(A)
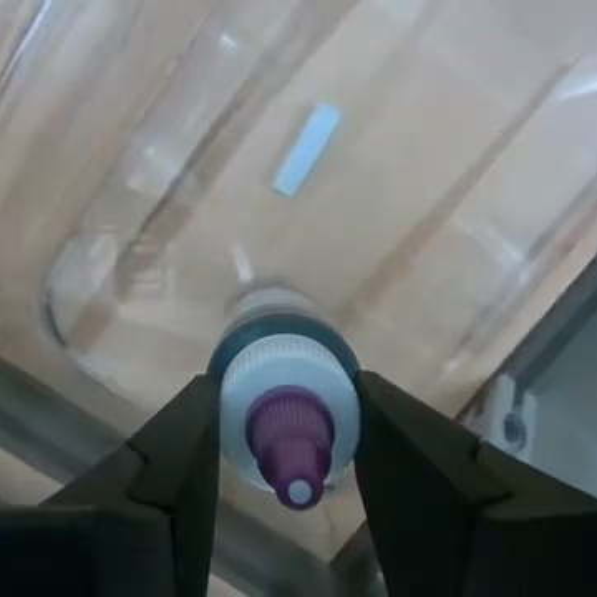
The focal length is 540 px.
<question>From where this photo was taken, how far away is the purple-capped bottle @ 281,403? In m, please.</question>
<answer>About 0.094 meters.</answer>
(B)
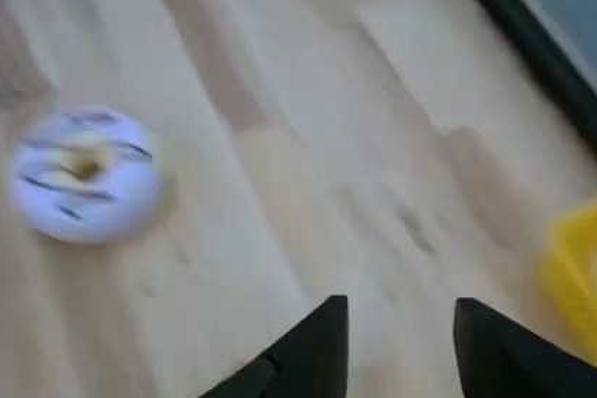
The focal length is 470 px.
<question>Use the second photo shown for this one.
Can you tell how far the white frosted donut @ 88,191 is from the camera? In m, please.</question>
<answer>About 0.258 meters.</answer>
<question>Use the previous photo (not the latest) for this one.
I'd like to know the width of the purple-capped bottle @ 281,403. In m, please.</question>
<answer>About 0.014 meters.</answer>
